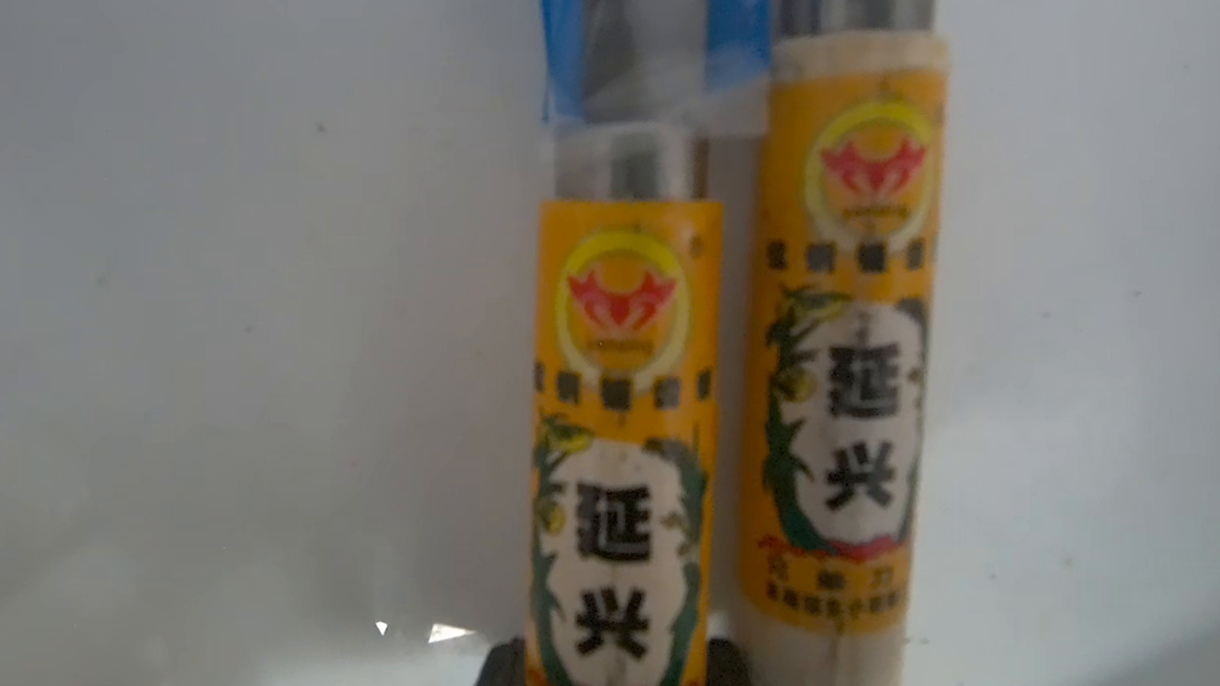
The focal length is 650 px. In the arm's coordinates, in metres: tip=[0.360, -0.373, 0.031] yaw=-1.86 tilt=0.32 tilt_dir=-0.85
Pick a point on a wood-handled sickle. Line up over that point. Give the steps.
Wood-handled sickle: pixel (622, 434)
Where the gripper would land: (588, 672)
Offset right in the image ≈ 0.000 m
Offset up in the image ≈ 0.043 m
Image right, in the arm's axes = (cos(yaw), sin(yaw)) = (cos(-1.86), sin(-1.86)) = (-0.285, -0.958)
Image up, in the arm's axes = (-sin(yaw), cos(yaw)) = (0.958, -0.285)
Move = offset right * image right + offset up * image up = 0.000 * (-0.285, -0.958) + 0.043 * (0.958, -0.285) = (0.041, -0.012) m
New position = tip + move = (0.360, -0.373) + (0.041, -0.012) = (0.401, -0.385) m
Length of the move = sqrt(0.041^2 + (-0.012)^2) = 0.043 m
Lined up before the move (within 0.02 m)? 0.043 >= 0.02, so no
